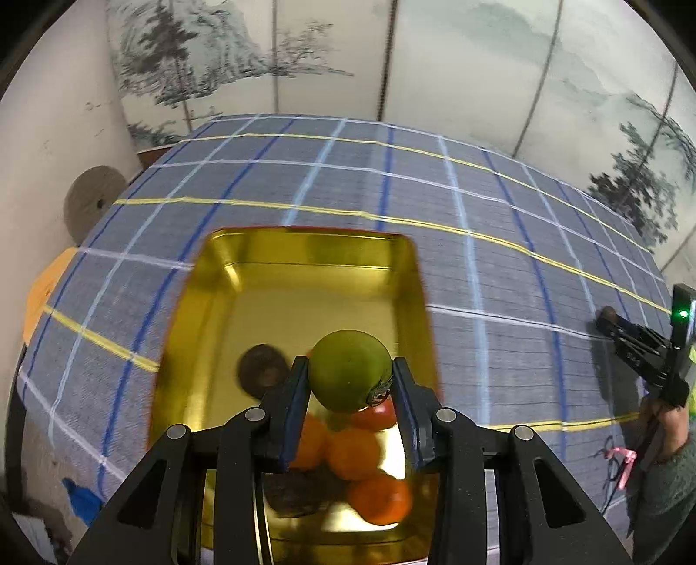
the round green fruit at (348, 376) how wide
3.4 centimeters

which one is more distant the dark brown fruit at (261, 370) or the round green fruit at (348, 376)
the dark brown fruit

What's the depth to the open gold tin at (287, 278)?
23.9 centimeters

